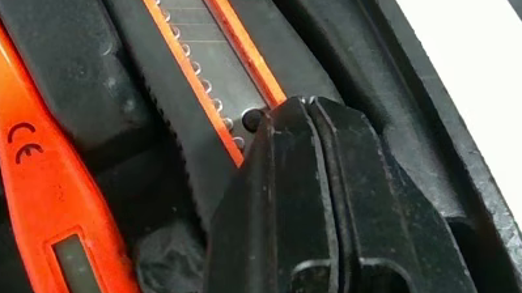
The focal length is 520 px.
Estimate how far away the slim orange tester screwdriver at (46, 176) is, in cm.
9.1
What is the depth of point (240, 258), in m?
0.060
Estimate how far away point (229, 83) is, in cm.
10.8
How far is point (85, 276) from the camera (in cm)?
8.9
